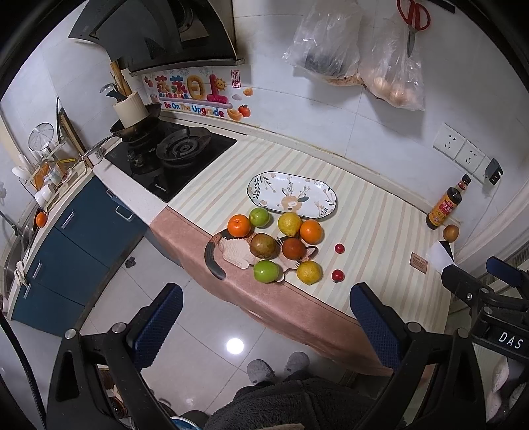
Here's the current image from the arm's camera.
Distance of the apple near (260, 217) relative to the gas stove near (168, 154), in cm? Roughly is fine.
Approximately 52 cm.
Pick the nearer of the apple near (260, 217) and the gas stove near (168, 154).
The apple, it seems.
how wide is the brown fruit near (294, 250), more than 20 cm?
No.
